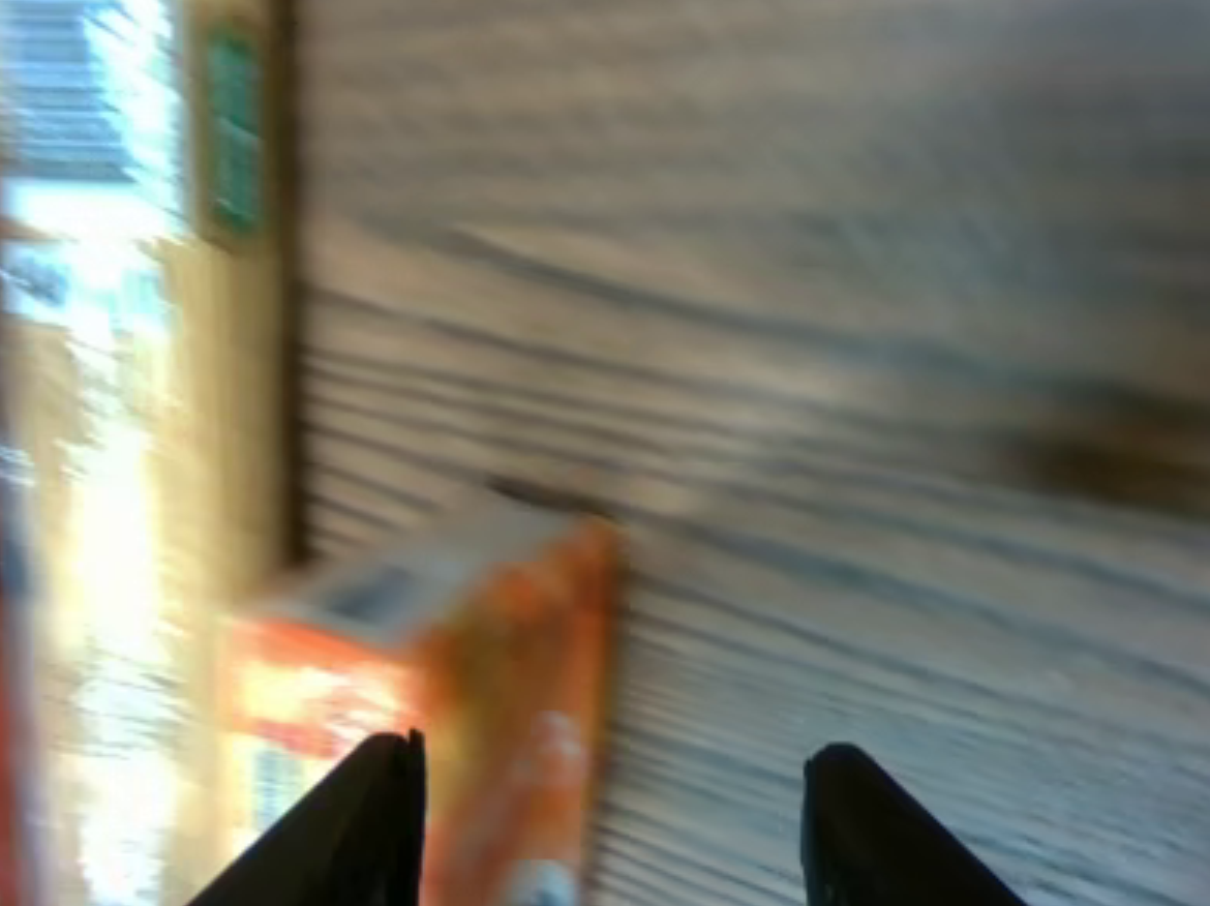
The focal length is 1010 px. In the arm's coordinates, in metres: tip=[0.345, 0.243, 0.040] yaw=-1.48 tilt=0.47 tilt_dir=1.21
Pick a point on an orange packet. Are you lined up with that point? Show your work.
Orange packet: pixel (439, 637)
Spot straight below the gripper: (771, 598)
Error right in the picture ≈ -0.025 m
Error up in the picture ≈ 0.007 m, after correcting for the viewing angle (in raw pixels, the point is below the landing spot)
Picture right, in the arm's axes = (cos(yaw), sin(yaw)) = (cos(-1.48), sin(-1.48)) = (0.091, -0.996)
Picture up, in the arm's axes = (-sin(yaw), cos(yaw)) = (0.996, 0.091)
Move = error right × picture right + error up × picture up = -0.025 × (0.091, -0.996) + 0.007 × (0.996, 0.091) = (0.005, 0.026) m
Goal = tip + move = (0.345, 0.243) + (0.005, 0.026) = (0.350, 0.269) m
Distance to move = √(0.005² + 0.026²) = 0.026 m
Lined up (within 0.02 m)? 0.026 ≥ 0.02, so no
